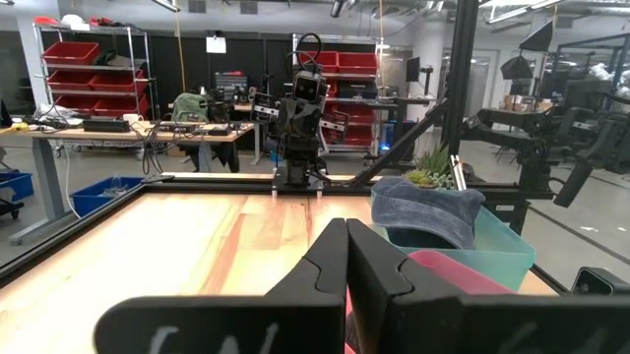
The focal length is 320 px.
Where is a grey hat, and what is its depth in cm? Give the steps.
Position in the image: (434, 211)
Edge pixels: (374, 198), (474, 220)
Size in the image = √((474 - 374)² + (220 - 198)²) = 102 px
Actual size ≈ 16.2 cm
Depth = focal length × actual size / size in the image = 320 × 16.2 / 102 = 50.8 cm
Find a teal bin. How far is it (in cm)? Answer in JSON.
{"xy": [502, 259], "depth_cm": 39.8}
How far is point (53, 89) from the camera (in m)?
4.005
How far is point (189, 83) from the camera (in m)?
4.542
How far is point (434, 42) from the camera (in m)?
4.415
